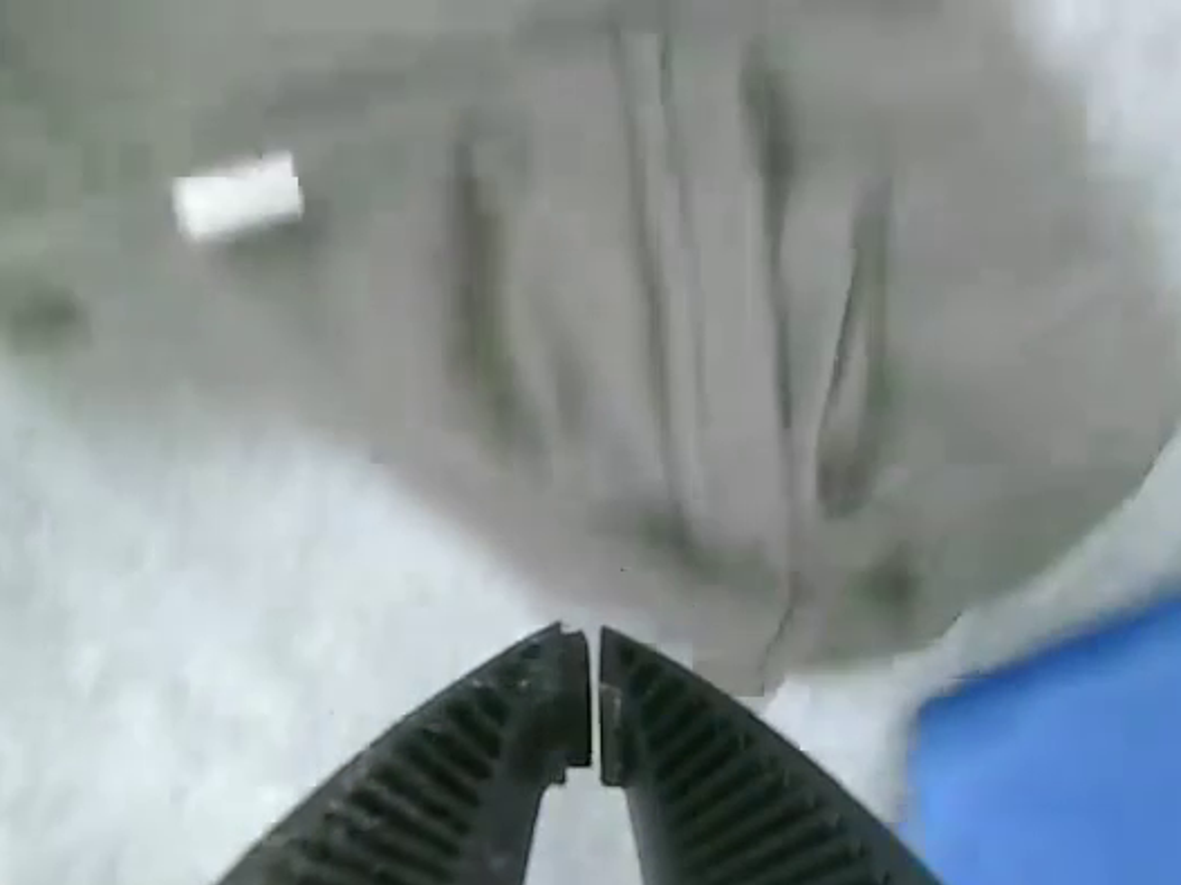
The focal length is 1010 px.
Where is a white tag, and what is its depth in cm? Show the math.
Position in the image: (236, 193)
Opposite edges: (174, 217), (298, 184)
Apparent size = sqrt((298 - 174)^2 + (217 - 184)^2) = 128 px
True size ≈ 2.3 cm
Distance = focal length * true size / apparent size = 1010 * 2.3 / 128 = 18.1 cm
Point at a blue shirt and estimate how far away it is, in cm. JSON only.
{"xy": [1150, 738], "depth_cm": 19.9}
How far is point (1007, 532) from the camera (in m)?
0.200
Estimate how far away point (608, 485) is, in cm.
19.6
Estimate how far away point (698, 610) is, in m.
0.207
